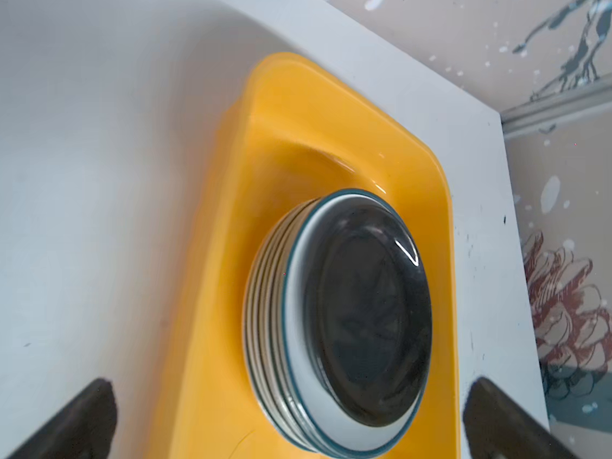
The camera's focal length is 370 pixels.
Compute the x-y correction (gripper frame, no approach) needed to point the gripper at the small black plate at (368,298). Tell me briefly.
Move 64 millimetres right and 118 millimetres down.
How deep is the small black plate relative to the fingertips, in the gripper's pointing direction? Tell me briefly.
The small black plate: 162 millimetres.
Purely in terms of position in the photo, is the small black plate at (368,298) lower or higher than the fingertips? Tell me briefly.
In the photo, the small black plate at (368,298) appears higher than the fingertips.
